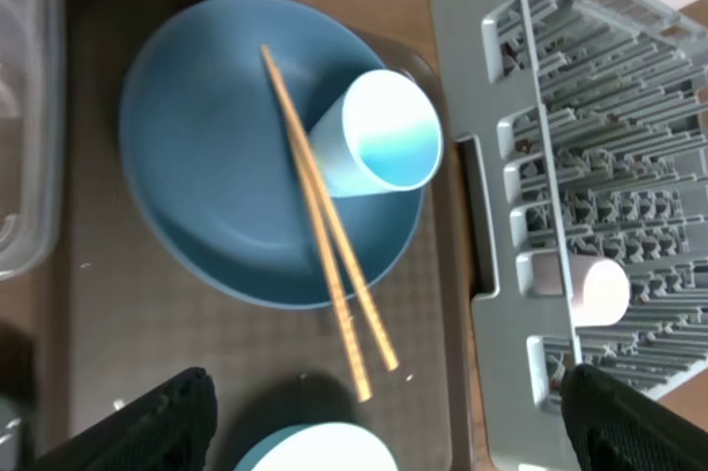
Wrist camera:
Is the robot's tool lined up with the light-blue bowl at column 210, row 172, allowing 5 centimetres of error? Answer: no
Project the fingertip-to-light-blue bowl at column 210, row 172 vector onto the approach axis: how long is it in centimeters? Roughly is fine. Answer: 21 centimetres
